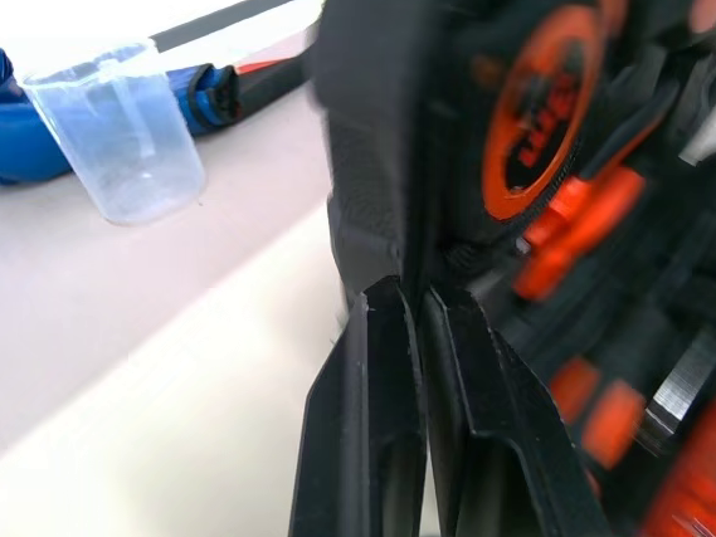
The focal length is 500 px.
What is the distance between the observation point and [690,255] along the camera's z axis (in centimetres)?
18.1

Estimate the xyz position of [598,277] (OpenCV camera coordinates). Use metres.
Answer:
(0.088, 0.003, 0.179)

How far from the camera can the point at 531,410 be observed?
0.063 m

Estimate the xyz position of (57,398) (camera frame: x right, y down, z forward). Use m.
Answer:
(-0.148, 0.064, 0.245)

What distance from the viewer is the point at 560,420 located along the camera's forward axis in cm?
6.3

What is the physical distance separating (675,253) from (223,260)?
23.6 cm

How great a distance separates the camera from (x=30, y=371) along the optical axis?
0.265 metres

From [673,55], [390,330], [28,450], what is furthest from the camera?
[28,450]

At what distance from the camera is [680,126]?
0.193m

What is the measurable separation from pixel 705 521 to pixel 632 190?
4.50 inches

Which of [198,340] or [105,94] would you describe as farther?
[105,94]

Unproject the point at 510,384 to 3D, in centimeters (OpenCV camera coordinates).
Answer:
(2.0, 1.5, 6.5)

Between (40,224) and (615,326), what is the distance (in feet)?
1.360

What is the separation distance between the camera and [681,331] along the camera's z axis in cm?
16.5

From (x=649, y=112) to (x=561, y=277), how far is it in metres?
0.065

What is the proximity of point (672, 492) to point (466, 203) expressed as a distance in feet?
0.375

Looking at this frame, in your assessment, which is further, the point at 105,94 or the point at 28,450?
the point at 105,94

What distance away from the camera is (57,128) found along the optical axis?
1.039 feet

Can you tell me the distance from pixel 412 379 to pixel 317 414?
0.013m

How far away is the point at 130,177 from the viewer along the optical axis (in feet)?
1.109

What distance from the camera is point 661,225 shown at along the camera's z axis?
7.44 inches

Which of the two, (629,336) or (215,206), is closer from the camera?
(629,336)

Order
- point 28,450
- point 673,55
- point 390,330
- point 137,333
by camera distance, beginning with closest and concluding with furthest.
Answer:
point 390,330 → point 673,55 → point 28,450 → point 137,333
